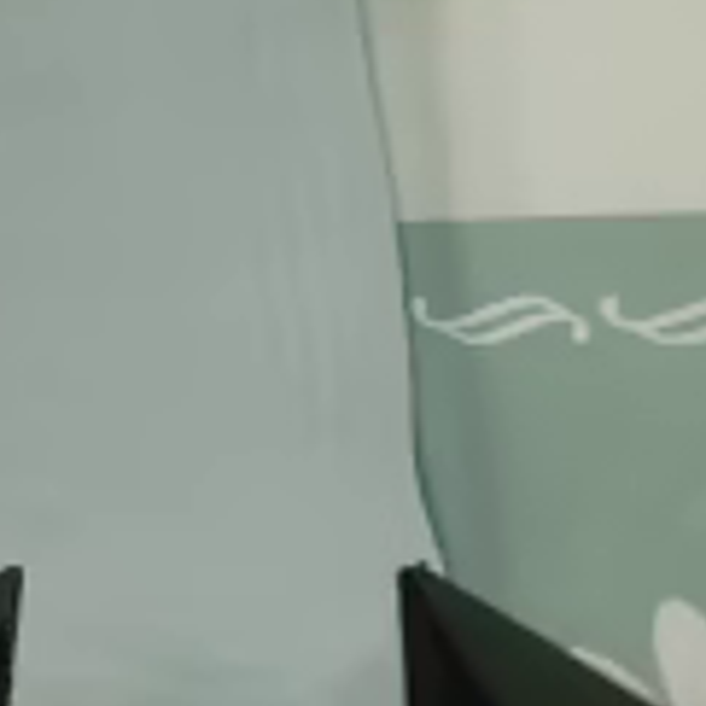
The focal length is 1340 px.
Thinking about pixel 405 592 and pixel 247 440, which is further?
pixel 247 440

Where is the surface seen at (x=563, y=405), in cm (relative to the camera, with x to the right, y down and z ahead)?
(4.0, 1.0, 26.1)

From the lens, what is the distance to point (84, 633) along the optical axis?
321 mm

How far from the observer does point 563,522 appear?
10.65 inches

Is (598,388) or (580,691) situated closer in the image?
(580,691)

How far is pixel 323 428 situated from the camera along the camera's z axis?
0.278 meters

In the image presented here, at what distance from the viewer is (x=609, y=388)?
0.841ft

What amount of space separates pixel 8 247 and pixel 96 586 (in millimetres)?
85

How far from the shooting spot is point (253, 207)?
0.264 metres

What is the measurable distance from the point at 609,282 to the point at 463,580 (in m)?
0.073

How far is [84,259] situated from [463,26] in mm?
95

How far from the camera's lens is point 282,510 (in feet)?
0.947

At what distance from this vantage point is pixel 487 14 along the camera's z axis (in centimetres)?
23.5

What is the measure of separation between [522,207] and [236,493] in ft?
0.297

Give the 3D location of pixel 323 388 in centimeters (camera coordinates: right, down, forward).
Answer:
(-0.6, 0.7, 27.4)

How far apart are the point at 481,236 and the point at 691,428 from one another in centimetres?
5.2

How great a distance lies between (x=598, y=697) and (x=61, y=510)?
184 mm

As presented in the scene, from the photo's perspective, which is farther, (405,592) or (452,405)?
(452,405)

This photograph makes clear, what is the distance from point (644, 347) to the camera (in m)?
0.251

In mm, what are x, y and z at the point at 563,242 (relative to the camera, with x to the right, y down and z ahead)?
(38, -20, 248)

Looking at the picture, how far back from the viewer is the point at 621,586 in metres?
0.272
